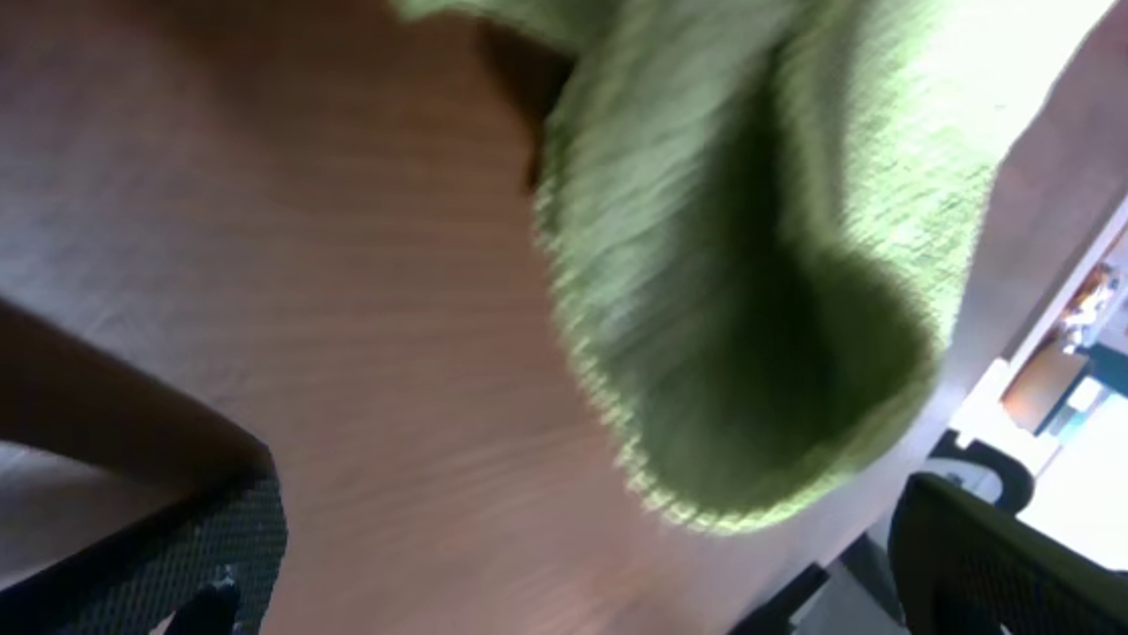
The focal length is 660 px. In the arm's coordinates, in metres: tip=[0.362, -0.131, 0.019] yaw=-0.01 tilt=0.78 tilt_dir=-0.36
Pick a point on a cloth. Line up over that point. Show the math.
Cloth: at (823, 47)
Spot straight below the gripper: (445, 376)
Offset right in the picture ≈ 0.042 m
Offset up in the picture ≈ 0.056 m
Picture right, in the arm's axes = (cos(yaw), sin(yaw)) = (cos(-0.01), sin(-0.01)) = (1.000, -0.010)
Picture up, in the arm's axes = (-sin(yaw), cos(yaw)) = (0.010, 1.000)
Move = offset right × picture right + offset up × picture up = 0.042 × (1.000, -0.010) + 0.056 × (0.010, 1.000) = (0.043, 0.056) m
Target = tip + move = (0.362, -0.131) + (0.043, 0.056) = (0.405, -0.075) m
Distance to move = √(0.043² + 0.056²) = 0.071 m
Lined up already (within 0.02 m)? 0.071 ≥ 0.02, so no
